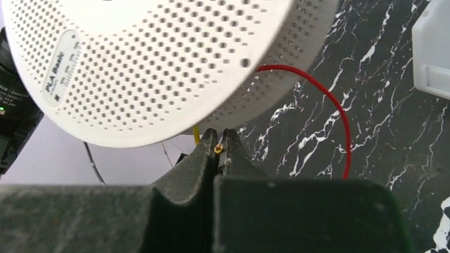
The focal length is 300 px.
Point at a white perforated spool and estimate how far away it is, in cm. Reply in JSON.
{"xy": [226, 9], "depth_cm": 11.5}
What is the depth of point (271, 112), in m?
0.565
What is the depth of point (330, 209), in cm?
3.2
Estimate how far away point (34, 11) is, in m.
0.169
